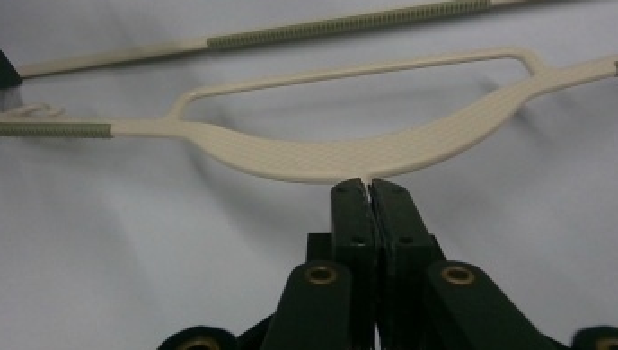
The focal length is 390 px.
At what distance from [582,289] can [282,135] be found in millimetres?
135

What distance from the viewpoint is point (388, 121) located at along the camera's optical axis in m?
0.178

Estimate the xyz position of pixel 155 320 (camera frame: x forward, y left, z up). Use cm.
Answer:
(15.3, 5.9, -5.7)

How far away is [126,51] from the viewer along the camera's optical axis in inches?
9.20

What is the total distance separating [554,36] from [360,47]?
95mm

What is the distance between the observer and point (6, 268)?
0.178 metres

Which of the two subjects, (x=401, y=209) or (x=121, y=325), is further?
(x=121, y=325)

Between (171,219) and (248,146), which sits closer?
(248,146)

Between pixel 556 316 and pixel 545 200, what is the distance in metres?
0.045

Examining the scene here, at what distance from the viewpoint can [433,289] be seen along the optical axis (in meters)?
0.066

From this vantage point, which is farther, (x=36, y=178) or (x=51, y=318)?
(x=36, y=178)

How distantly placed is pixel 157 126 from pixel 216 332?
121 millimetres

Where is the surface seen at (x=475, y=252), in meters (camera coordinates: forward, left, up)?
(0.142, -0.063, -0.029)

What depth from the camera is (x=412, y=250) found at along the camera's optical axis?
7.2 centimetres

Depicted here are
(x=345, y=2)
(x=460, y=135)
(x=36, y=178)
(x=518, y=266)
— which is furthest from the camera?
(x=345, y=2)

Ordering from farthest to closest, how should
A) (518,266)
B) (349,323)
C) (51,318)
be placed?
1. (51,318)
2. (518,266)
3. (349,323)

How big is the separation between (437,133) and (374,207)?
3.5cm

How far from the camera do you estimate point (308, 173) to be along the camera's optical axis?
108 mm

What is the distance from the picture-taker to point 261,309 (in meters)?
0.147

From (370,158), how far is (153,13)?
205 millimetres

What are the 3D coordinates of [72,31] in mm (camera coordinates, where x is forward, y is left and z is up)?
(255, 147, 90)

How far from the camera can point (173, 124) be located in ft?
0.503

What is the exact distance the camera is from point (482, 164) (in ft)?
0.519
